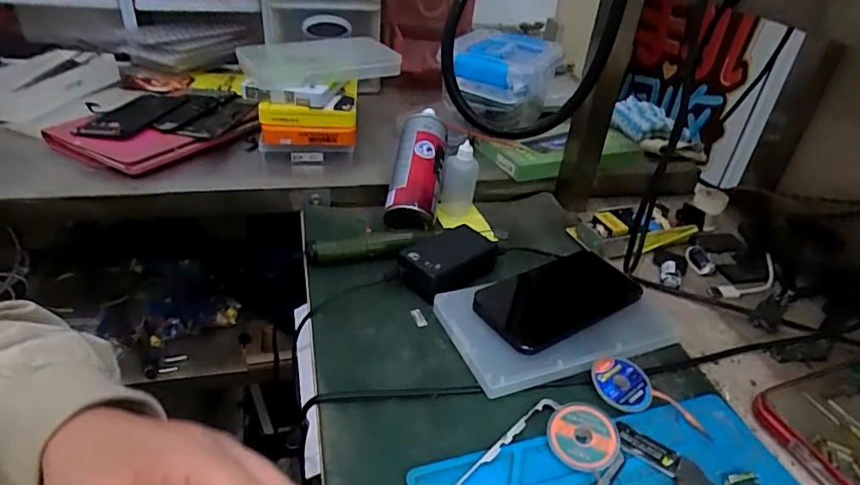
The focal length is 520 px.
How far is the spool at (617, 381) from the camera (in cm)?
38.9
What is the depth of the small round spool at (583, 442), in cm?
34.8
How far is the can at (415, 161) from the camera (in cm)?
55.2
